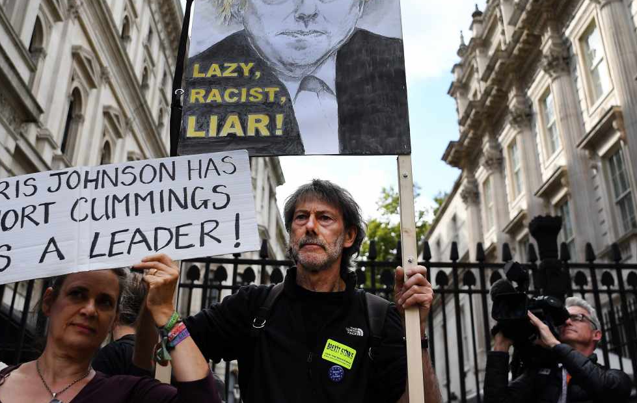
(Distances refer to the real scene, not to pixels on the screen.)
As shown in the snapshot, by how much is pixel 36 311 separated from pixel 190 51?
1813mm

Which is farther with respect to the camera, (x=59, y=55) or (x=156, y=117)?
(x=156, y=117)

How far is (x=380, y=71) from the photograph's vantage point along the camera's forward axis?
3.07 m

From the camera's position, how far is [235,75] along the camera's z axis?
305cm

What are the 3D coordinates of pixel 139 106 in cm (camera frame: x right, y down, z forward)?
(-763, -407, 2662)

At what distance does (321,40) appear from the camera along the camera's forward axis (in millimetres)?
3111

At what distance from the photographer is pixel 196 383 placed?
2.12m

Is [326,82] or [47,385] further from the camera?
[326,82]

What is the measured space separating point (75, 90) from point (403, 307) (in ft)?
65.1

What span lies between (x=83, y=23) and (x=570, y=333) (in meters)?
19.1

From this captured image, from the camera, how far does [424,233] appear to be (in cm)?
4897

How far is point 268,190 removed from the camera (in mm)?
54960

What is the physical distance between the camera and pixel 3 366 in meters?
2.42

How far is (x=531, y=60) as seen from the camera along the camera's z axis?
77.5 feet

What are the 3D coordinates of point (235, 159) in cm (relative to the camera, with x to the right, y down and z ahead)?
(-35, -18, 267)

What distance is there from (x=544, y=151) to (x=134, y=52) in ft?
54.2

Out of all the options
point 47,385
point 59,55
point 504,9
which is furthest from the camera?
point 504,9

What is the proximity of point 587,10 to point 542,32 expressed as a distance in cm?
305

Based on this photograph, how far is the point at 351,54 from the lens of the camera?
3090 mm

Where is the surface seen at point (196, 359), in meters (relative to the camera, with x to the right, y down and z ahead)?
(-0.41, 0.53, 2.16)

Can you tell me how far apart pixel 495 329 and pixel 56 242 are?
271 cm

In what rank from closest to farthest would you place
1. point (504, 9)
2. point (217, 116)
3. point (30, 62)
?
point (217, 116) < point (30, 62) < point (504, 9)
